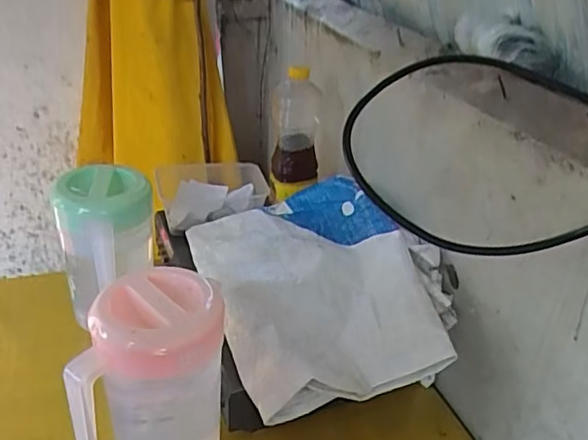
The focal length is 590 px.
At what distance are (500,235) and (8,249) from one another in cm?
109.8

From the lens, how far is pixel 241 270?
767 mm

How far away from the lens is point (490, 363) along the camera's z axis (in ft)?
2.247

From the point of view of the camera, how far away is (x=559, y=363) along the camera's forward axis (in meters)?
0.574

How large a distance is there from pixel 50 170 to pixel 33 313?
49.4cm

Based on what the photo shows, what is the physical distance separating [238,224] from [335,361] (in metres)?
0.275

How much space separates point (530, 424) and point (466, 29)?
440 millimetres

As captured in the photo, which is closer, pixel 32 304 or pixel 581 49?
pixel 581 49

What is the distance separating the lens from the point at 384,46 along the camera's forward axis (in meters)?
0.774

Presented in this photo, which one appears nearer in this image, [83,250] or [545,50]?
[545,50]

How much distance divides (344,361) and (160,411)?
21.1 cm

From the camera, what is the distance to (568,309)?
554 millimetres

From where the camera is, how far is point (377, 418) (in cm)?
75.8

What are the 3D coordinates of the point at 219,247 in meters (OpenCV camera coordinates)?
(-0.106, 0.039, 0.826)

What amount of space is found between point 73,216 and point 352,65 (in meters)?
0.419

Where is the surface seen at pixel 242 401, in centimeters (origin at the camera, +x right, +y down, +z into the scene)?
(-5.9, 20.9, 67.0)

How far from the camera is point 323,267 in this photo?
0.760 meters

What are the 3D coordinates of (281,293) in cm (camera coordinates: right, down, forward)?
(-1.6, 9.2, 73.4)

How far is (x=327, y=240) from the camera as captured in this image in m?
0.805

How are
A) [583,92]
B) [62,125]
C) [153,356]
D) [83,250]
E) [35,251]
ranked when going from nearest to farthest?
[153,356] → [583,92] → [83,250] → [62,125] → [35,251]

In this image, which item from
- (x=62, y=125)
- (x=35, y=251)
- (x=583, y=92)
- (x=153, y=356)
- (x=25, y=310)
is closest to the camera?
(x=153, y=356)

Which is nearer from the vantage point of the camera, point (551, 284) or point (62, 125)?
point (551, 284)

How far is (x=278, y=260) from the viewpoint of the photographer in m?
0.769
